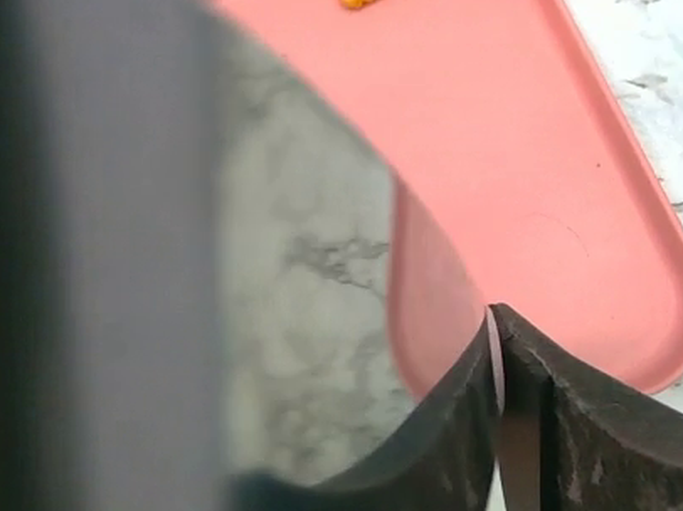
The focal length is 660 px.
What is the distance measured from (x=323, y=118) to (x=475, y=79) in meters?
0.062

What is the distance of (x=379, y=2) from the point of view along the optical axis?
0.268 meters

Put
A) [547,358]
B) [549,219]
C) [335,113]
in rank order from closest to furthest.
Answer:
[547,358] → [549,219] → [335,113]

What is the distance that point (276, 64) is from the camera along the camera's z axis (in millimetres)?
273

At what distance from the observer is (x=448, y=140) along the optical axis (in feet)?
0.833

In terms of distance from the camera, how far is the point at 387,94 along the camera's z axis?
10.31 inches

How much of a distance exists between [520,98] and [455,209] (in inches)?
1.99

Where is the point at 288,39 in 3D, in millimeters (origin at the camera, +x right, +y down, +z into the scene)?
(-22, -90, 274)

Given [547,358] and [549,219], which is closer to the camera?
[547,358]

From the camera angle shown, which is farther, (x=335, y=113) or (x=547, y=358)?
(x=335, y=113)

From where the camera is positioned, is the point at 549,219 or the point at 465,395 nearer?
the point at 465,395

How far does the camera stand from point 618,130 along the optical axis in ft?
0.772

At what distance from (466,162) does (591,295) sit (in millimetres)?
68

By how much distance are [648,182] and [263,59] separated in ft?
0.521

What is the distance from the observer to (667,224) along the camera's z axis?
0.739ft

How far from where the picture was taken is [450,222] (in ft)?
0.818

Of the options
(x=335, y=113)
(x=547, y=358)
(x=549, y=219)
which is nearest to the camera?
(x=547, y=358)

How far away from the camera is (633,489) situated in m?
0.066

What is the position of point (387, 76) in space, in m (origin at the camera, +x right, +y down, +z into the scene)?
(0.019, -0.072, 0.263)

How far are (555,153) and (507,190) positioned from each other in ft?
0.076

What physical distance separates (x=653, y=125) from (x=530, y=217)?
2.31 inches

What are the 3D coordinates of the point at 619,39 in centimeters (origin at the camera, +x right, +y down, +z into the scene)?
(10.9, -8.4, 24.8)

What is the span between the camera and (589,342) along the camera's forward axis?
0.231 m
